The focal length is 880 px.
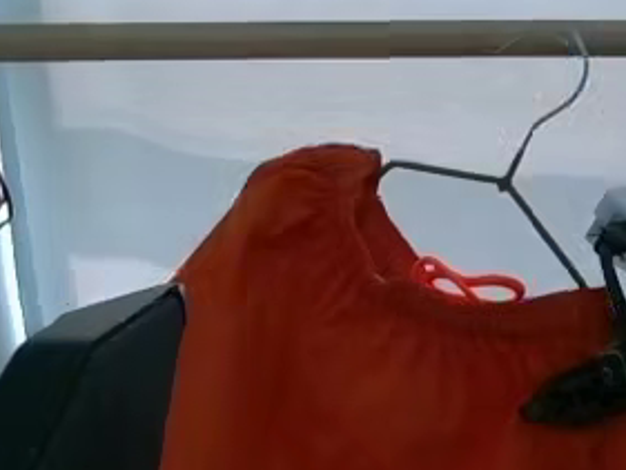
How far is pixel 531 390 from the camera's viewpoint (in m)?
0.419

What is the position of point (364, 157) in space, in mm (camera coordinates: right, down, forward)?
(27, -40, 451)

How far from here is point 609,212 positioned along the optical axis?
0.374 m

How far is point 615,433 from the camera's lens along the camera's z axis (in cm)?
39.4

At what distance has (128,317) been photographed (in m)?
0.089

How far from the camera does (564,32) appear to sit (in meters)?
0.579

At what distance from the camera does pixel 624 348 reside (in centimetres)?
36.7

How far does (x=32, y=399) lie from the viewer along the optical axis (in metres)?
0.073

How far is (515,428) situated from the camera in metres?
0.413

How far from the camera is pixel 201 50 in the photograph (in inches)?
25.51
